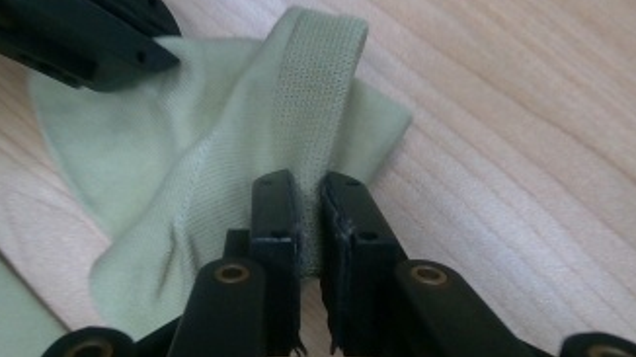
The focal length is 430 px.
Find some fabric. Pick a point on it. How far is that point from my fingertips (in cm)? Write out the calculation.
Where the fingertips would meet: at (296, 213), depth ≈ 11.2 cm
Fabric: at (164, 145), depth ≈ 10.2 cm
Forward = object depth − fingertip depth = 10.2 − 11.2 = -1.0 cm
Right of the fingertips ≈ -3.2 cm
Down from the fingertips ≈ -1.7 cm
Total distance = √(forward² + right² + down²) = √((-1.0)² + (-3.2)² + (-1.7)²) = 3.8 cm
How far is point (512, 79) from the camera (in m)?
0.127
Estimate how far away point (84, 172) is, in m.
0.121
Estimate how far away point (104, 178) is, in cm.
12.0
